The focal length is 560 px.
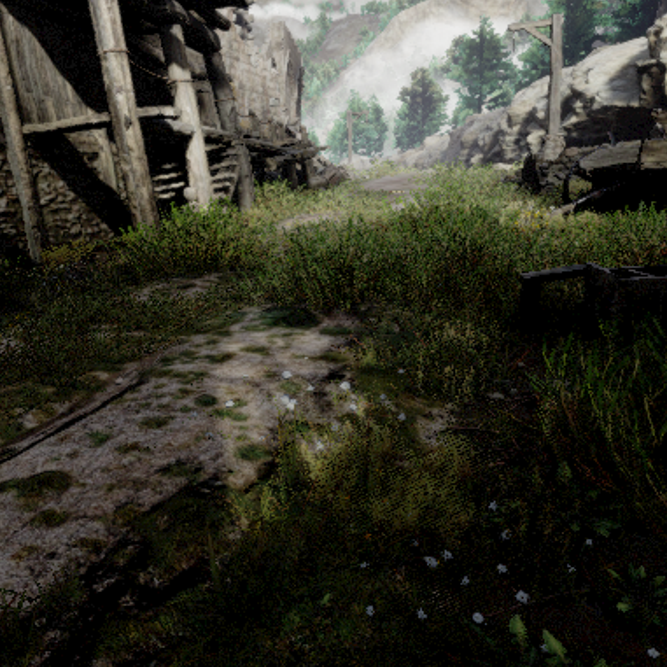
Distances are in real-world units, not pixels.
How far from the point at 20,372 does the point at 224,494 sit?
2107mm

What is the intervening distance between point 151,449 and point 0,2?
31.3 feet

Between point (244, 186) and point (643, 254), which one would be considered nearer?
point (643, 254)

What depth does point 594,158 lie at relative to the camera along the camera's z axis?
9.45m

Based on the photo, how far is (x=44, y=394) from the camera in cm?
334

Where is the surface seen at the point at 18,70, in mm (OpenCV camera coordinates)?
(-5394, -4499, 8665)

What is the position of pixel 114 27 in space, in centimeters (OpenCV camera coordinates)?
(-331, -463, 782)

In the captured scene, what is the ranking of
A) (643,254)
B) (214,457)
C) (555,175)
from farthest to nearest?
(555,175) > (643,254) > (214,457)

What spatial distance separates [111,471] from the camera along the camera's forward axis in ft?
7.98

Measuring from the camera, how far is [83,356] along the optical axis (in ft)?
13.0

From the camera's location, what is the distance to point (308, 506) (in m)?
2.23

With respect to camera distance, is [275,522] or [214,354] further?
[214,354]

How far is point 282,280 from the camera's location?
529cm

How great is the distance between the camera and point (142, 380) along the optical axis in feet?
11.4

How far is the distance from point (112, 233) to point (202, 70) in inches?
310

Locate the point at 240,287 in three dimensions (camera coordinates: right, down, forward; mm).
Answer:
(-925, -447, 5347)

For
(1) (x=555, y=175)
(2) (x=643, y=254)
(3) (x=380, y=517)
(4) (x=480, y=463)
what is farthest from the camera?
(1) (x=555, y=175)

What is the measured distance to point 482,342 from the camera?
3.97 m

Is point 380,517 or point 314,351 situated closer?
point 380,517

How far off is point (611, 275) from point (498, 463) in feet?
5.62

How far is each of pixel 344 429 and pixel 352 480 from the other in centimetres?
55

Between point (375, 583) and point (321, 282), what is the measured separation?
321 centimetres

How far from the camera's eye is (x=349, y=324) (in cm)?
426
